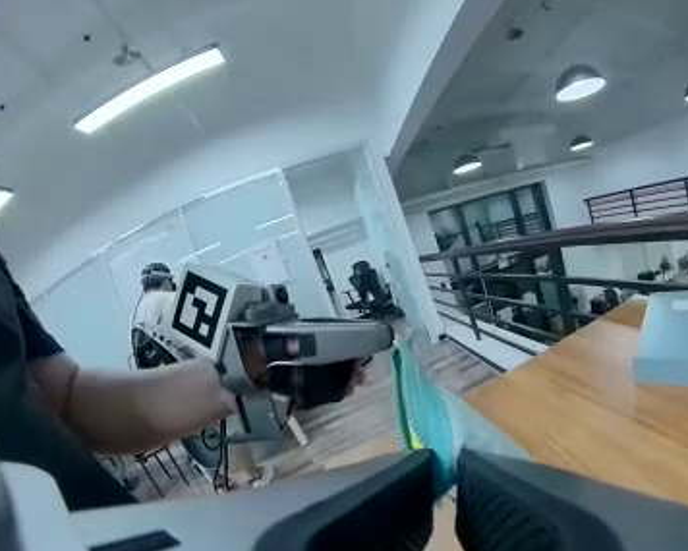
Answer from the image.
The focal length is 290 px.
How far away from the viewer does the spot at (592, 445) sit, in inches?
about 10.9 inches
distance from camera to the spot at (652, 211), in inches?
about 149.3 inches
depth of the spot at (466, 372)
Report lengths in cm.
about 219.1 centimeters
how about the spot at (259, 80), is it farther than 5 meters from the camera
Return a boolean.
false
